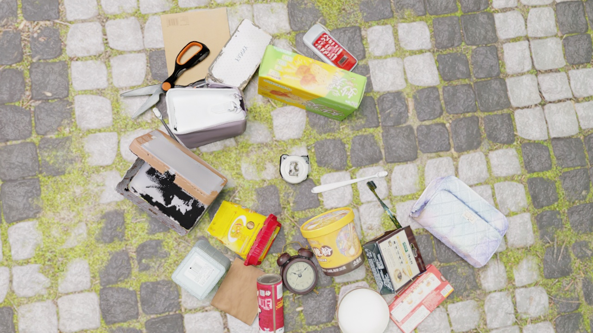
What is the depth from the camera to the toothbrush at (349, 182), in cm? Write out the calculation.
Opposite edges: (311, 191), (387, 172)
True size parallel to the image plane: about 17.9 cm
Apparent size = sqrt((387 - 311)^2 + (191 - 172)^2) = 78 px
Focal length: about 430 px
Depth = focal length * true size / apparent size = 430 * 17.9 / 78 = 98.7 cm
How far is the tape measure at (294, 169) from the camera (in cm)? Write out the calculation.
Opposite edges: (279, 169), (309, 169)
True size parallel to the image plane: about 6.7 cm
Apparent size = 309 - 279 = 30 px
Depth = focal length * true size / apparent size = 430 * 6.7 / 30 = 96.0 cm
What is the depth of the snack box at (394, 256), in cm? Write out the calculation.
Opposite edges: (385, 232), (405, 285)
True size parallel to the image plane: about 12.5 cm
Apparent size = sqrt((405 - 385)^2 + (285 - 232)^2) = 57 px
Depth = focal length * true size / apparent size = 430 * 12.5 / 57 = 94.3 cm
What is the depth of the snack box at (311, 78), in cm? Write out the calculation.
Opposite edges: (259, 66), (362, 100)
True size parallel to the image plane: about 22.9 cm
Apparent size = sqrt((362 - 259)^2 + (100 - 66)^2) = 108 px
Depth = focal length * true size / apparent size = 430 * 22.9 / 108 = 91.2 cm
